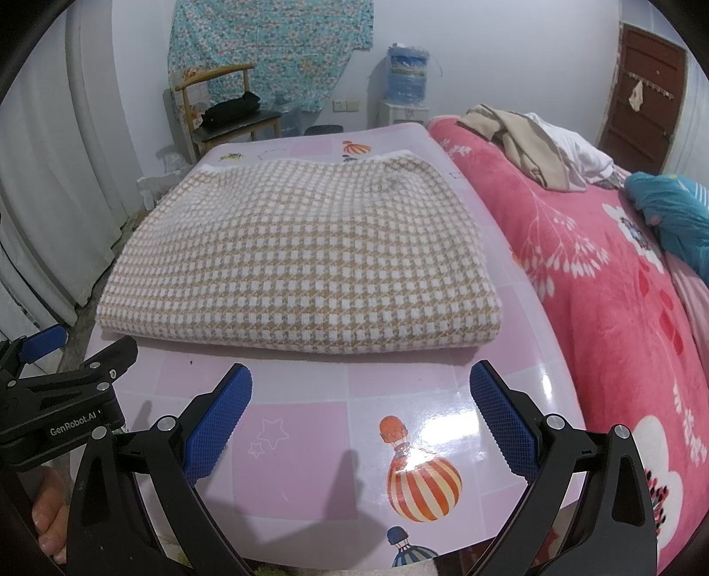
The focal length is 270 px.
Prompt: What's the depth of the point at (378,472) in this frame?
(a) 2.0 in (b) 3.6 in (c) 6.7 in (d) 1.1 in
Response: c

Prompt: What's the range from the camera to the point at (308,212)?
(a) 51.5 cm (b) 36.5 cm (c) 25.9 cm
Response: c

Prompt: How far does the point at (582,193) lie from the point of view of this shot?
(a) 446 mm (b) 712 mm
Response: a

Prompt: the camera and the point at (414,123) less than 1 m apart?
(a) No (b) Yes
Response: b

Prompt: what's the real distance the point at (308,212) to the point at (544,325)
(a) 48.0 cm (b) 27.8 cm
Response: b

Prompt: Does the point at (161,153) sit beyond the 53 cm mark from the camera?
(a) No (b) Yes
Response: b

